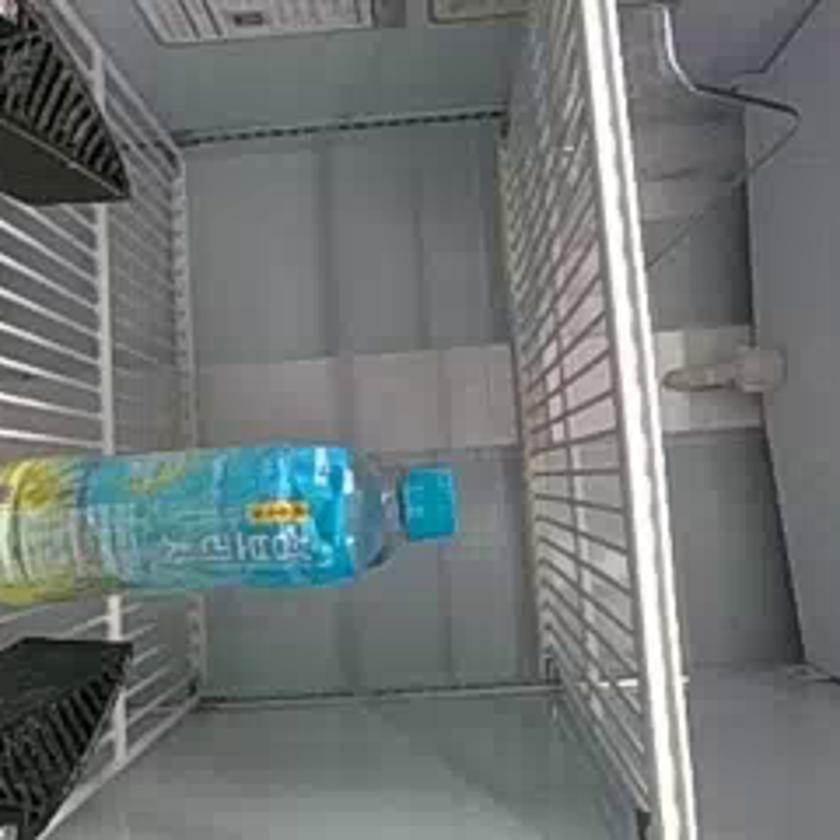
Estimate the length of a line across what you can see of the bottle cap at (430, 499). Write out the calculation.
True span: about 3.0 cm
Edges: (430, 467), (430, 537)
Apparent span = 537 - 467 = 70 px
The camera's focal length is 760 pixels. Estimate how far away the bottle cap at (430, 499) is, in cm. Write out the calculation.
Depth = focal length * true span / apparent span = 760 * 3.0 / 70 = 32.6 cm
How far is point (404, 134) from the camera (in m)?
0.65
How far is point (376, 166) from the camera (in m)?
0.66
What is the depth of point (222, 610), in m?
0.63
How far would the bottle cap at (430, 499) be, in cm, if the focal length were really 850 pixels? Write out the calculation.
Depth = focal length * true span / apparent span = 850 * 3.0 / 70 = 36.4 cm
